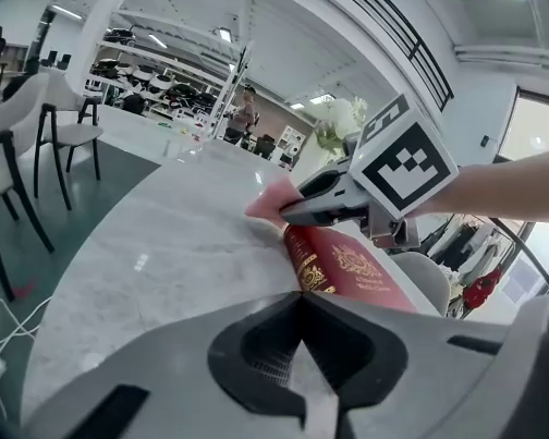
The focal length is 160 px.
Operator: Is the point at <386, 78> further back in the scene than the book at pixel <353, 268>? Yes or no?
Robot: yes
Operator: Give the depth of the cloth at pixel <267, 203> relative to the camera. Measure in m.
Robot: about 0.221 m
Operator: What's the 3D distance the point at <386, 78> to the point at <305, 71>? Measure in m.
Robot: about 2.221 m
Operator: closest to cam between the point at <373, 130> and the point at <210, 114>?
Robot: the point at <373, 130>
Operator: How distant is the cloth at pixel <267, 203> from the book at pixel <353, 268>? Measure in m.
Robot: about 0.146 m
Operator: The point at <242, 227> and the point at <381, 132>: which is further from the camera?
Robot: the point at <242, 227>
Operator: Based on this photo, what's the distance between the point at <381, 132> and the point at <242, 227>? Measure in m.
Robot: about 0.213 m
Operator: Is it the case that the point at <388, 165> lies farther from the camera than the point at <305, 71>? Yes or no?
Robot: no
